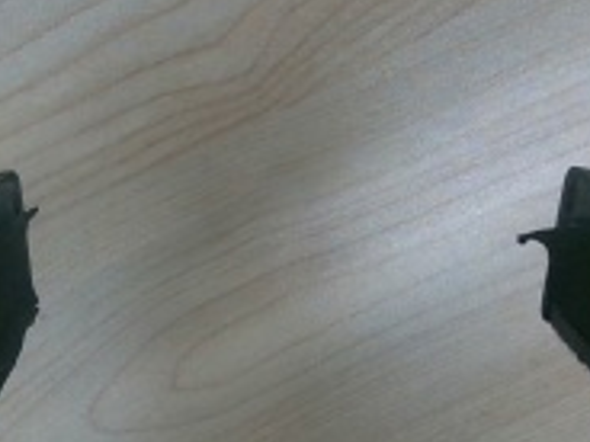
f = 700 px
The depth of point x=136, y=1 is 14.2 centimeters.
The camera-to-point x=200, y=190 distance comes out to 15.1 centimeters.
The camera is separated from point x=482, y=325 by 16.4 centimeters.
